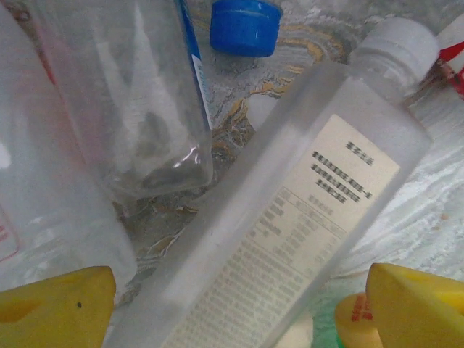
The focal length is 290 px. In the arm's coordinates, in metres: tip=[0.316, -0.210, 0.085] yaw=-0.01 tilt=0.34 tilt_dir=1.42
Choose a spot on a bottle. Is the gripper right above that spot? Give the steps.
Bottle: at (337, 145)
Spot straight below the gripper: (238, 267)
Offset right in the picture ≈ 0.036 m
Offset up in the picture ≈ 0.044 m
Picture right, in the arm's axes = (cos(yaw), sin(yaw)) = (cos(-0.01), sin(-0.01)) = (1.000, -0.010)
Picture up, in the arm's axes = (-sin(yaw), cos(yaw)) = (0.010, 1.000)
Move = offset right * picture right + offset up * picture up = 0.036 * (1.000, -0.010) + 0.044 * (0.010, 1.000) = (0.036, 0.044) m
New position = tip + move = (0.316, -0.210) + (0.036, 0.044) = (0.352, -0.166) m
Length of the move = sqrt(0.036^2 + 0.044^2) = 0.057 m
Lined up (within 0.02 m)? 0.057 >= 0.02, so no
